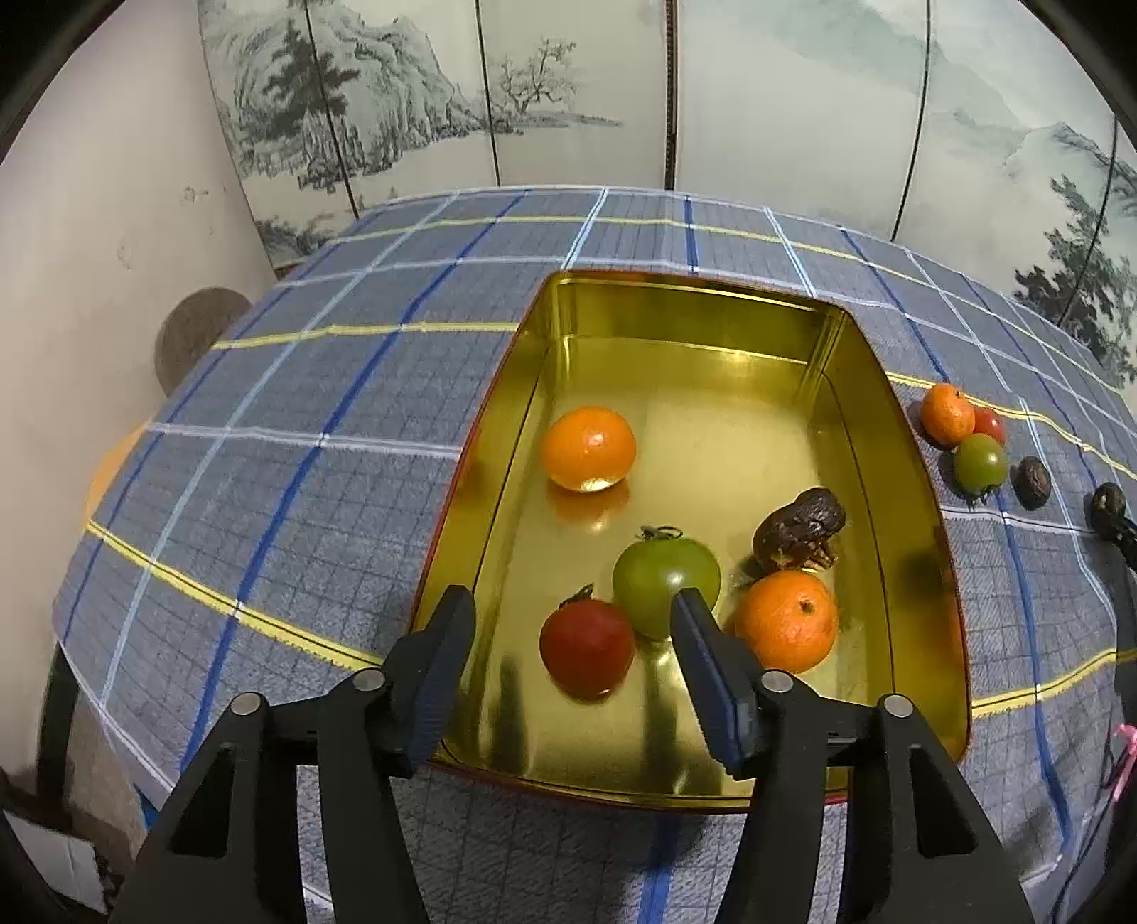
**Edge to edge, how wide is the tangerine @ 590,444?
A) 2.3 cm
B) 3.8 cm**
B) 3.8 cm

**Estimate the distance that separates the red tomato @ 586,640 and the tangerine @ 590,444.
A) 7.7 cm
B) 13.5 cm**
A) 7.7 cm

**Is the green tomato @ 665,563 nearer to the camera than the tangerine @ 590,444, or the other way round?
A) the tangerine
B) the green tomato**
B) the green tomato

